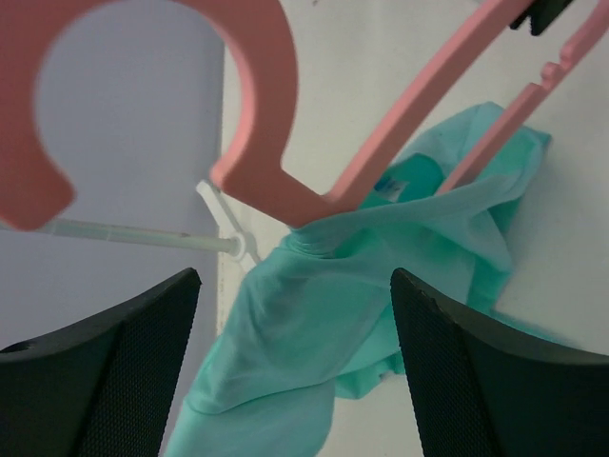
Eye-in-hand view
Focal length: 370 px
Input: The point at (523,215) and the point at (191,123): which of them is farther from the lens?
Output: the point at (191,123)
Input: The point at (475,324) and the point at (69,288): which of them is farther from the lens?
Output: the point at (69,288)
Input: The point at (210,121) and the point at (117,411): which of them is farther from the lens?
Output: the point at (210,121)
